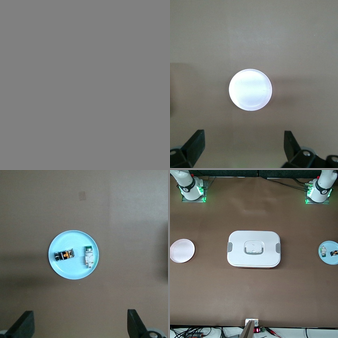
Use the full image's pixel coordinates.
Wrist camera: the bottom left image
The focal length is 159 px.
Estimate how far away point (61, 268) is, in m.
0.604
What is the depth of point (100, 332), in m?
0.662
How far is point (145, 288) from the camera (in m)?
0.631
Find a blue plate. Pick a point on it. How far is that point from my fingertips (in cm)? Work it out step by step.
Where the fingertips would meet: pixel (81, 313), depth ≈ 16.4 cm
Blue plate: pixel (70, 270), depth ≈ 60.7 cm
Ahead = object depth - fingertip depth = 60.7 - 16.4 = 44.3 cm
Right of the fingertips ≈ -7.1 cm
Down from the fingertips ≈ 0.4 cm
Total distance = sqrt(ahead^2 + right^2 + down^2) = sqrt(44.3^2 + (-7.1)^2 + 0.4^2) = 44.9 cm
